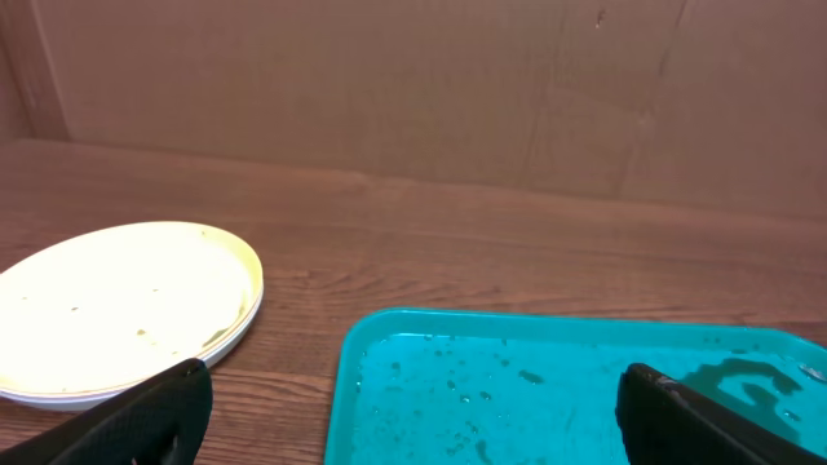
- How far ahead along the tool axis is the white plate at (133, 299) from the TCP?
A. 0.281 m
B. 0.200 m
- B
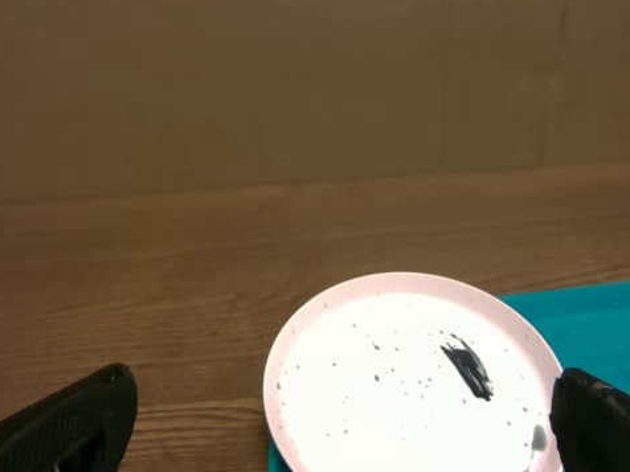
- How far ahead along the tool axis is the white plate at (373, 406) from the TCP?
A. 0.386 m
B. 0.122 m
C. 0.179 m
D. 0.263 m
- B
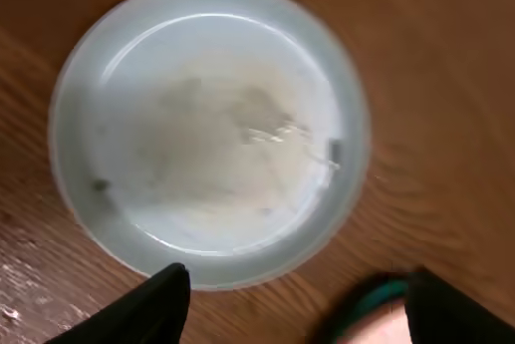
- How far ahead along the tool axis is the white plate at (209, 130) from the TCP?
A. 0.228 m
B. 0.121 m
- B
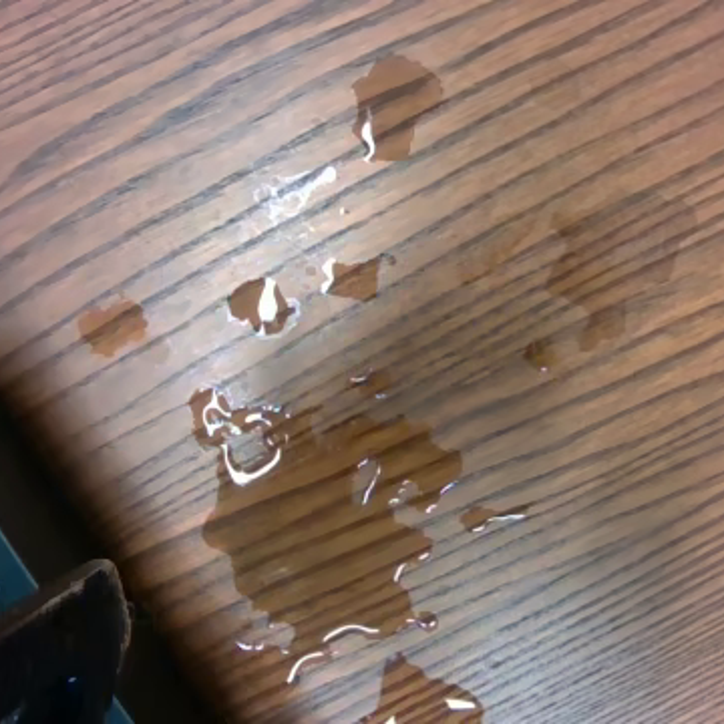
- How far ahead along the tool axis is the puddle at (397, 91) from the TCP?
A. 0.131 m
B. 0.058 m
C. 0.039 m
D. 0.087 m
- A
